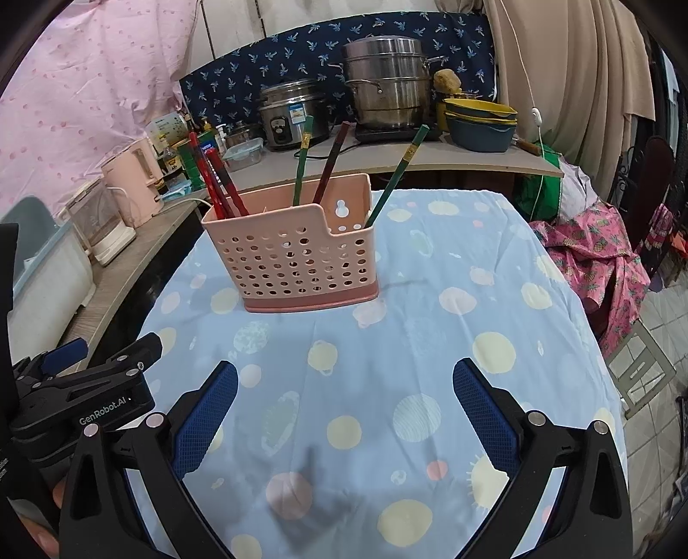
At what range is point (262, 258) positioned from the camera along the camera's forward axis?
0.286 m

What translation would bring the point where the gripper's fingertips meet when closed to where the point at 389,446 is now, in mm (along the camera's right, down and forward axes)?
(39, 106, 82)

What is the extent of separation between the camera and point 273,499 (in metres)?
0.183

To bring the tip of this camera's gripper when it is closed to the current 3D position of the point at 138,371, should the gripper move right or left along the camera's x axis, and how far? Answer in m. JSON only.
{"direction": "left", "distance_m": 0.094}

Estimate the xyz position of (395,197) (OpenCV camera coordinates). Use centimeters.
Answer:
(10.3, -19.0, 52.1)

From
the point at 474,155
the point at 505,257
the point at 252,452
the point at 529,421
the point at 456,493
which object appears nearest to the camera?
the point at 529,421

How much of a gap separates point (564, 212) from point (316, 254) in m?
0.860

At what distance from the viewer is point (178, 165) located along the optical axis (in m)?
0.834

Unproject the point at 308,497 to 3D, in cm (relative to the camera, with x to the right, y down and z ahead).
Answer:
(-3.3, 18.7, 18.4)

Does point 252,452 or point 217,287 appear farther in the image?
point 217,287

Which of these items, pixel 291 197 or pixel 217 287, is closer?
pixel 291 197

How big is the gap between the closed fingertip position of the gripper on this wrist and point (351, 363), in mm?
155

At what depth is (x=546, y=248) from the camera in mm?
700

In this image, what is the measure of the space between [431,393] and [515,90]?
1.165 metres

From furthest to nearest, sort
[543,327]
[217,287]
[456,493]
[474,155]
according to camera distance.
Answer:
[474,155], [217,287], [543,327], [456,493]

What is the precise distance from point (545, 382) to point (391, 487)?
0.194m

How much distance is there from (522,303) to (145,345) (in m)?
0.393

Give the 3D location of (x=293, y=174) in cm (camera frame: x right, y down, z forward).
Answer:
(-14.1, -31.1, 66.6)

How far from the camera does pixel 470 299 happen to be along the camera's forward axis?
312mm

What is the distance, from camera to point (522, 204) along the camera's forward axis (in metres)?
0.748

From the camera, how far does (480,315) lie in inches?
11.50

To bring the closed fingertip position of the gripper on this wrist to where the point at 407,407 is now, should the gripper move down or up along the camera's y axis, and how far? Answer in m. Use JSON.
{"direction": "down", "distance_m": 0.077}

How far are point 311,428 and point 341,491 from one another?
0.070 m

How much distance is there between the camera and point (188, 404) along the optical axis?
2.90 inches

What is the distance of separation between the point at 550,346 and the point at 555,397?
0.216ft

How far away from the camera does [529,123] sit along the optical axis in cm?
74.4
